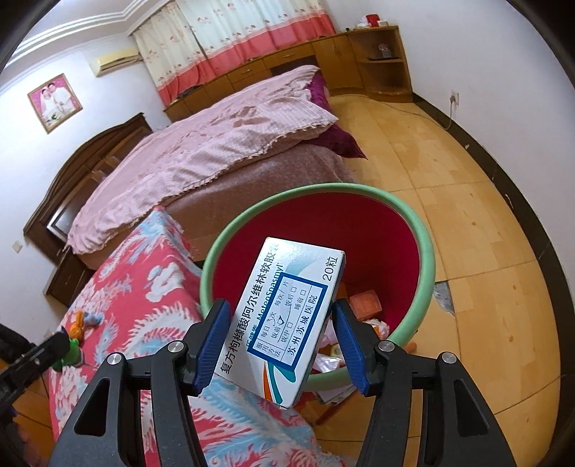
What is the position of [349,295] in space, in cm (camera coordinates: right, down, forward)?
(13.0, 9.6, 41.4)

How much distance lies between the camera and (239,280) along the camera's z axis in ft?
0.97

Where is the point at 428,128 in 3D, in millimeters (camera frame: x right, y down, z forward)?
(1059, -853, 1184)

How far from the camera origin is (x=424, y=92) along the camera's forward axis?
1.20 meters

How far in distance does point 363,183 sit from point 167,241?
99.5 centimetres

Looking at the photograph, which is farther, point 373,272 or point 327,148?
point 327,148

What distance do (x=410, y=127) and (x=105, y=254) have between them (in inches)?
87.71

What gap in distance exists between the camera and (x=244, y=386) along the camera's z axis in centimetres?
9.7

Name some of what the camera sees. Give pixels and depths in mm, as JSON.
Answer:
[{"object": "bin", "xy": [424, 252], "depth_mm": 162}, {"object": "orange box", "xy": [367, 304], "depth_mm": 357}, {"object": "medicine box", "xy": [288, 323], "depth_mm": 107}]

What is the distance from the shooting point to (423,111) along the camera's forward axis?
4.476 feet

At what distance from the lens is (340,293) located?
417 mm

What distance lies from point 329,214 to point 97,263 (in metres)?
1.62

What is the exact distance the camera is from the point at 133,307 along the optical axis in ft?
0.82

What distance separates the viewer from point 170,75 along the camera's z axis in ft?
7.31

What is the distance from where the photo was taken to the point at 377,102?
5.654 ft

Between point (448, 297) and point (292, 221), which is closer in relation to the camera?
point (292, 221)

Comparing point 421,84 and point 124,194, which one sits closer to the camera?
point 124,194

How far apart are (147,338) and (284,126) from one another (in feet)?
1.81
